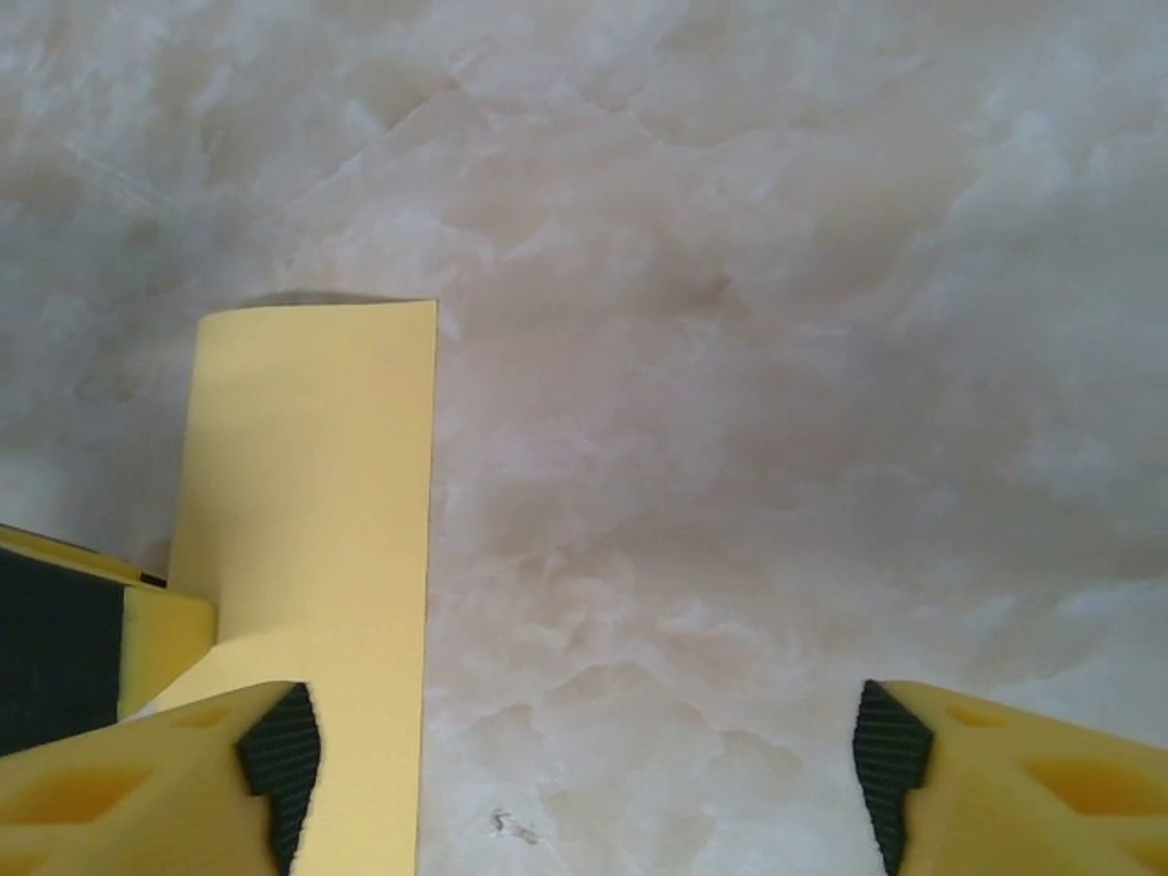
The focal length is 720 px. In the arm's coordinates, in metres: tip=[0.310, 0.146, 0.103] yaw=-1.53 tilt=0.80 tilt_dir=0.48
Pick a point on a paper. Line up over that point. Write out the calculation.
Paper: at (312, 475)
Going straight down, the gripper lands at: (737, 676)
Gap right in the image ≈ -0.137 m
Gap up in the image ≈ 0.063 m
Image right, in the arm's axes = (cos(yaw), sin(yaw)) = (cos(-1.53), sin(-1.53)) = (0.041, -0.999)
Image up, in the arm's axes = (-sin(yaw), cos(yaw)) = (0.999, 0.041)
Move = gap right × image right + gap up × image up = -0.137 × (0.041, -0.999) + 0.063 × (0.999, 0.041) = (0.057, 0.139) m
Goal = tip + move = (0.310, 0.146) + (0.057, 0.139) = (0.367, 0.285) m
Distance to move = √(0.057² + 0.139²) = 0.150 m
Lined up to begin with (within 0.02 m)? 0.150 ≥ 0.02, so no
